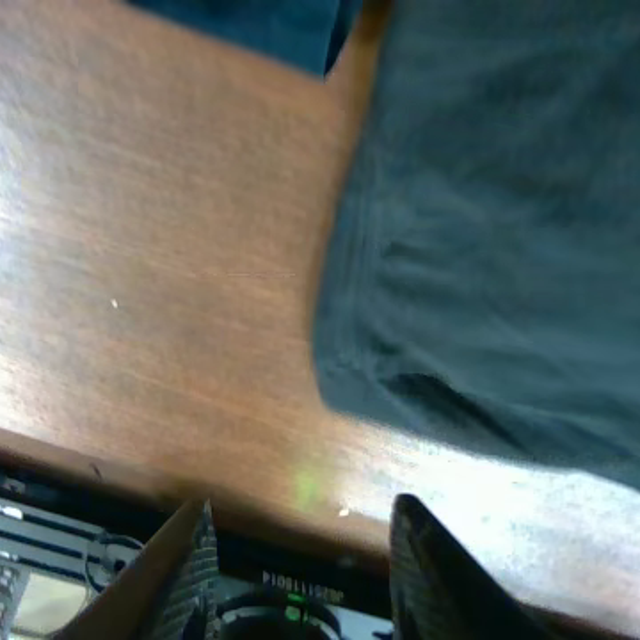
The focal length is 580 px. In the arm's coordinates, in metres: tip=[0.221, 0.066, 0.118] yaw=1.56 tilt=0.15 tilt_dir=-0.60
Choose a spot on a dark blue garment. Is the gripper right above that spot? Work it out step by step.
Dark blue garment: pixel (296, 29)
Spot straight below the gripper: (338, 214)
Gap right in the image ≈ -0.013 m
Gap up in the image ≈ 0.062 m
Image right, in the arm's axes = (cos(yaw), sin(yaw)) = (cos(1.56), sin(1.56)) = (0.011, 1.000)
Image up, in the arm's axes = (-sin(yaw), cos(yaw)) = (-1.000, 0.011)
Move = gap right * image right + gap up * image up = -0.013 * (0.011, 1.000) + 0.062 * (-1.000, 0.011) = (-0.062, -0.012) m
Goal = tip + move = (0.221, 0.066) + (-0.062, -0.012) = (0.159, 0.054) m
Distance to move = sqrt((-0.062)^2 + (-0.012)^2) = 0.063 m
Lined up (within 0.02 m)? 0.063 >= 0.02, so no
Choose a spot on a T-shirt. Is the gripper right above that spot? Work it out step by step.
T-shirt: pixel (608, 198)
Spot straight below the gripper: (338, 214)
Gap right in the image ≈ 0.090 m
Gap up in the image ≈ 0.010 m
Image right, in the arm's axes = (cos(yaw), sin(yaw)) = (cos(1.56), sin(1.56)) = (0.011, 1.000)
Image up, in the arm's axes = (-sin(yaw), cos(yaw)) = (-1.000, 0.011)
Move = gap right * image right + gap up * image up = 0.090 * (0.011, 1.000) + 0.010 * (-1.000, 0.011) = (-0.009, 0.090) m
Goal = tip + move = (0.221, 0.066) + (-0.009, 0.090) = (0.212, 0.156) m
Distance to move = sqrt((-0.009)^2 + 0.090^2) = 0.090 m
Lined up (within 0.02 m)? 0.090 >= 0.02, so no
